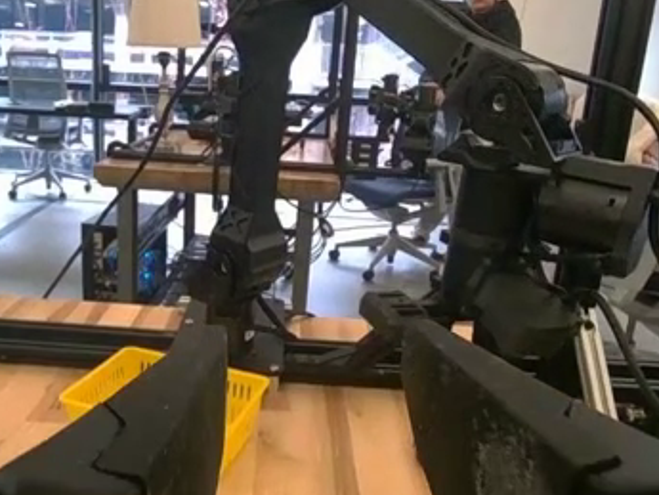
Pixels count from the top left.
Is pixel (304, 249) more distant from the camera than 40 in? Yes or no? yes
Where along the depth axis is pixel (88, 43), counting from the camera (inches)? 170.1
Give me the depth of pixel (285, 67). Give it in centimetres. 59.0
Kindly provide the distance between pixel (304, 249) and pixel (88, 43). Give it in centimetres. 316.0
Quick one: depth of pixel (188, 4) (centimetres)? 192.0
